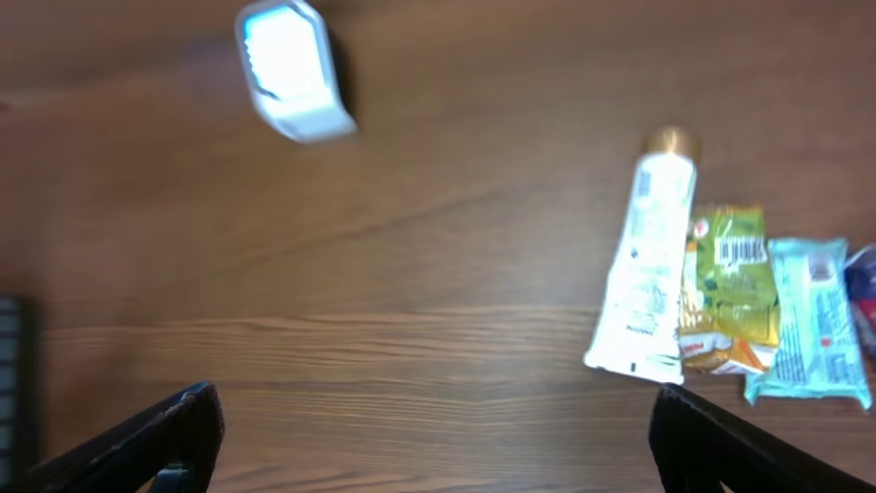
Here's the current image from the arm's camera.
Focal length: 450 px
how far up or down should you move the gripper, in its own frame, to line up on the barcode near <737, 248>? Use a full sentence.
The up/down move of the end effector in its own frame that lines it up with the barcode near <737, 248> is 7.2 centimetres down.

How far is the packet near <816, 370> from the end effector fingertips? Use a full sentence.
The distance from the fingertips to the packet near <816, 370> is 37.5 centimetres.

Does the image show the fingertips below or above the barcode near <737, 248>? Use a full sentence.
The fingertips appear below the barcode near <737, 248> in the image.

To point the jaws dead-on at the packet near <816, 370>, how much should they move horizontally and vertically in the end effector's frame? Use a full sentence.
Aligning the claw with the packet near <816, 370> in the gripper's own frame takes 28.5 centimetres right and 15.1 centimetres down.

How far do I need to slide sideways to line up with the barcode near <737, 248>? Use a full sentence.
Measured sideways from the fingers, the position of the barcode near <737, 248> is 23.1 centimetres right.

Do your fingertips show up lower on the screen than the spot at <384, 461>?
No.

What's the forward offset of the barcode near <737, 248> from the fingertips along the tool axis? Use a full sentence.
To be level with the barcode near <737, 248>, the gripper must still advance 23.7 centimetres.

